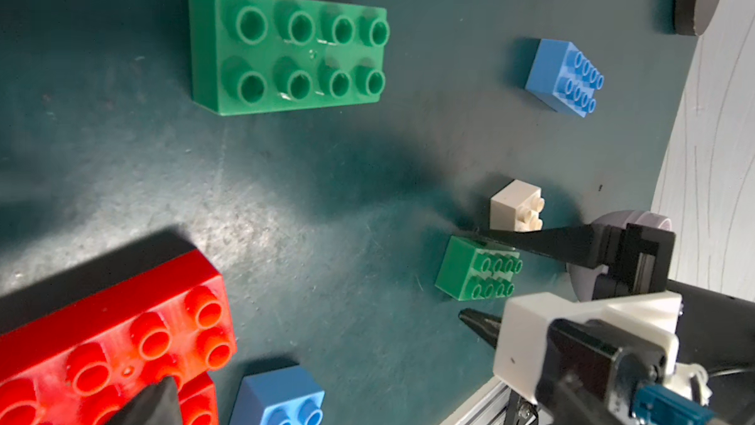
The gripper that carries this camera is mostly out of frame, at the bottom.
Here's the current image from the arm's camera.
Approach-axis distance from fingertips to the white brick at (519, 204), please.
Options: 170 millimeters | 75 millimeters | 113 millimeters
170 millimeters
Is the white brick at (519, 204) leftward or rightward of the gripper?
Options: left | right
right
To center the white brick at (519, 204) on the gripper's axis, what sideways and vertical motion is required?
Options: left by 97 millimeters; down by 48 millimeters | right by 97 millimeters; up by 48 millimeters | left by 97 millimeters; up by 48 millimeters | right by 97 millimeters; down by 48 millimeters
right by 97 millimeters; down by 48 millimeters
